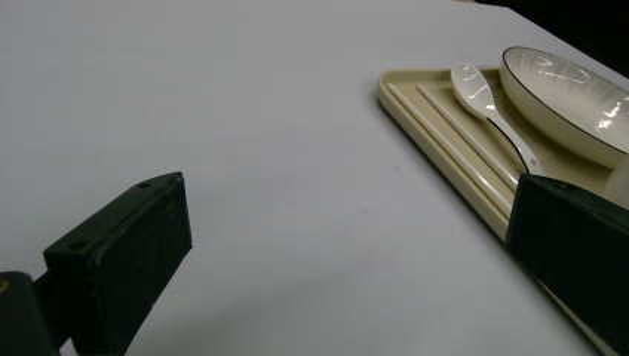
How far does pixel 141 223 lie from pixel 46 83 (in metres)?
0.16

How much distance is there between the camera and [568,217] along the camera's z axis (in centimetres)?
7.2

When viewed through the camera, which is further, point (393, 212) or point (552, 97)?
point (552, 97)

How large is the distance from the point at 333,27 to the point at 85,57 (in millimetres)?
225

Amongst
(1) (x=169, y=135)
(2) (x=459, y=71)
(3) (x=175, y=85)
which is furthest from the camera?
(2) (x=459, y=71)

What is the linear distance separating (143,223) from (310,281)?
0.09 metres

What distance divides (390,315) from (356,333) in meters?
0.02

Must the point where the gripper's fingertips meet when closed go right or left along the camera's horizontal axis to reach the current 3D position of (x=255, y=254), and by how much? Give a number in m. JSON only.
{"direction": "left", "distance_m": 0.036}

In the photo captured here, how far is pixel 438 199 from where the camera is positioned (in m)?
0.20

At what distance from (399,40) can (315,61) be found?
141 millimetres

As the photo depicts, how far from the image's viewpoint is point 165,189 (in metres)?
0.08

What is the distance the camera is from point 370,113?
9.50 inches

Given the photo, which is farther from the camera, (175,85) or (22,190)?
(175,85)

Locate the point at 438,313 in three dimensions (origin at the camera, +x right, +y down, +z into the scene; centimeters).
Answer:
(5.7, 6.2, 14.7)

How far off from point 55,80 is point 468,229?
0.25m

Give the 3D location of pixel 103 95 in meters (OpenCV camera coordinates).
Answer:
(-0.117, -0.046, 0.177)

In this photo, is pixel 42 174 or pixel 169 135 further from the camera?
pixel 169 135

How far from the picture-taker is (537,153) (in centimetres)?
27.1

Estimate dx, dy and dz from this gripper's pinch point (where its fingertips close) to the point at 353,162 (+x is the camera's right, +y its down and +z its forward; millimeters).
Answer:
(14, -12, 87)

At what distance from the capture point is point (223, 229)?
0.14m

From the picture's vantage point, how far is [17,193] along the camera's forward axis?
0.13 meters

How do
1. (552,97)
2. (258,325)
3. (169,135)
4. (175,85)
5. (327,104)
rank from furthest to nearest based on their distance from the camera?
(552,97) → (327,104) → (175,85) → (169,135) → (258,325)

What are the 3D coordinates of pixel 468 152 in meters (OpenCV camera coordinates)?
(0.114, -0.020, 0.240)

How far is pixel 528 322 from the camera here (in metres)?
0.16

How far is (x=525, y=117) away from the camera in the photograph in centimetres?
28.4

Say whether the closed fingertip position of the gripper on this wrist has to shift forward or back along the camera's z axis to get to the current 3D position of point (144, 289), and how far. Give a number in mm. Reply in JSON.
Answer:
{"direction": "back", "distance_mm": 43}

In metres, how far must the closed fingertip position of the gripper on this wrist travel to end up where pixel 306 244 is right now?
0.05
